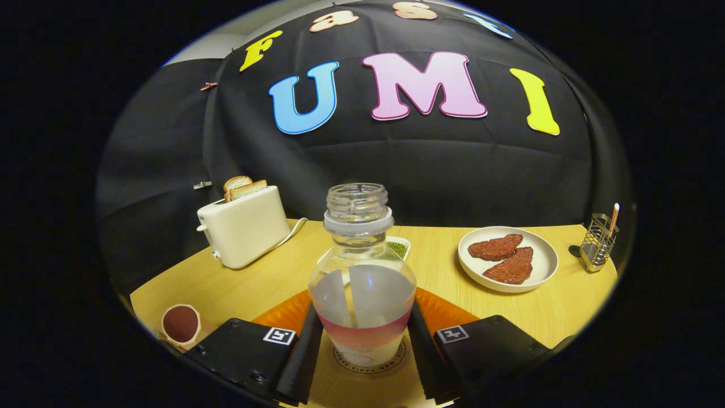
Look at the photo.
depth of the point at (x=476, y=212): 47.9 cm
depth of the point at (x=312, y=313): 9.8 cm
depth of the point at (x=382, y=120): 46.6 cm
